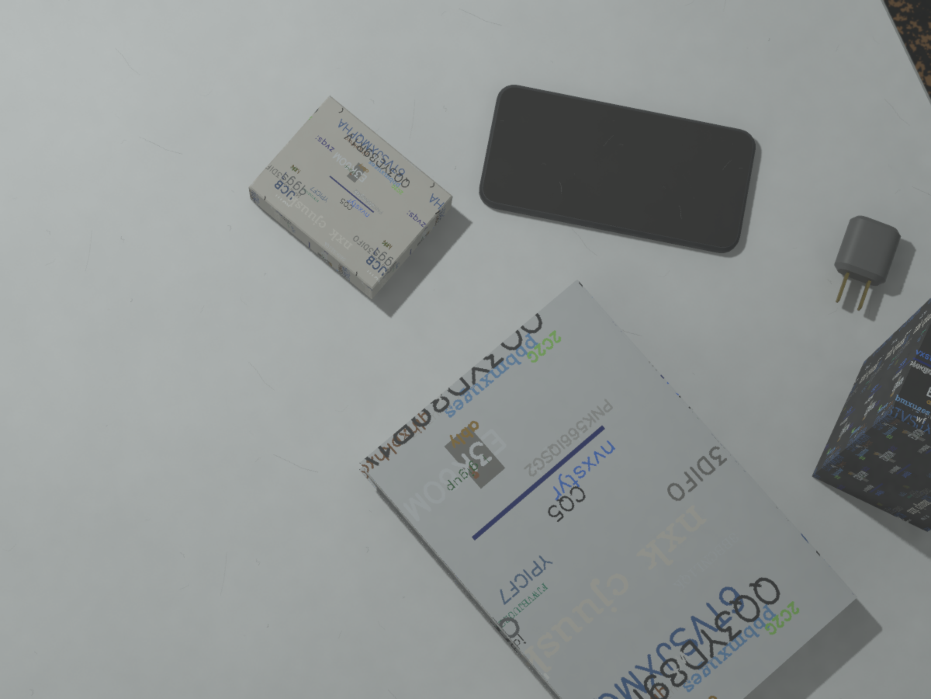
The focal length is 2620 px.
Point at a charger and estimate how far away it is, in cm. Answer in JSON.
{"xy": [866, 253], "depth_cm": 144.0}
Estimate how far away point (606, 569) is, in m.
1.394
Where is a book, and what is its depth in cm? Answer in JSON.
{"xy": [603, 519], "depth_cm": 139.9}
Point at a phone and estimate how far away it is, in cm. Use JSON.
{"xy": [617, 168], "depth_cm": 145.3}
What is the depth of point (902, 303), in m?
1.454
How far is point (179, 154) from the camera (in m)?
1.451
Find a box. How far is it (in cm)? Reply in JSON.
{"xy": [350, 196], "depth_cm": 142.3}
